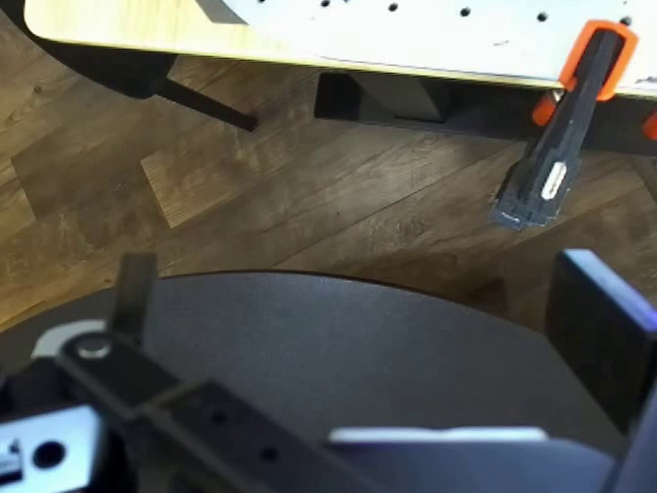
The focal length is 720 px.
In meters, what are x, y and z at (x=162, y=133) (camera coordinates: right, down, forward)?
(-0.328, -0.224, 1.392)

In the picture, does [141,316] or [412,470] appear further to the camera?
[141,316]

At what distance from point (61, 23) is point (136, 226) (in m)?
0.97

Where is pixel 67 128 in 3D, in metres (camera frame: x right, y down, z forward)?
(-0.543, -0.246, 1.436)

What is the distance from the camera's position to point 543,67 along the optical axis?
0.41 meters

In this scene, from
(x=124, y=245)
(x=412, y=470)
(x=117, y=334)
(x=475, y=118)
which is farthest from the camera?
(x=124, y=245)

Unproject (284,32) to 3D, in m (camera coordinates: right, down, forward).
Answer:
(-0.027, -0.131, 0.437)

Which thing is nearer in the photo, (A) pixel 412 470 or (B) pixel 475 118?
(A) pixel 412 470

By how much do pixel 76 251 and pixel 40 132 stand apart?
26.6 cm

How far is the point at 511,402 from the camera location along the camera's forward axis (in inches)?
20.36

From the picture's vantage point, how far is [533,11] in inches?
16.14

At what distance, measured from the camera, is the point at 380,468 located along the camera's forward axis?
0.09 meters

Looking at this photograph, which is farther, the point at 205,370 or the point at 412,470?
the point at 205,370

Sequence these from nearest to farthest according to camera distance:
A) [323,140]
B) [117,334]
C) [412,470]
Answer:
[412,470] < [117,334] < [323,140]

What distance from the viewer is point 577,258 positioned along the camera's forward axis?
0.16 meters

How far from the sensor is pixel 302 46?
17.19 inches

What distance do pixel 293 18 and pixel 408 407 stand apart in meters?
0.28

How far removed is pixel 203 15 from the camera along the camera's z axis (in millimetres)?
451

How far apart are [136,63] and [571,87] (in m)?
0.59

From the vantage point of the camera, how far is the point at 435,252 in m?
1.30

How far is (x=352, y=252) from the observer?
132.7cm

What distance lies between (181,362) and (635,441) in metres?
0.50
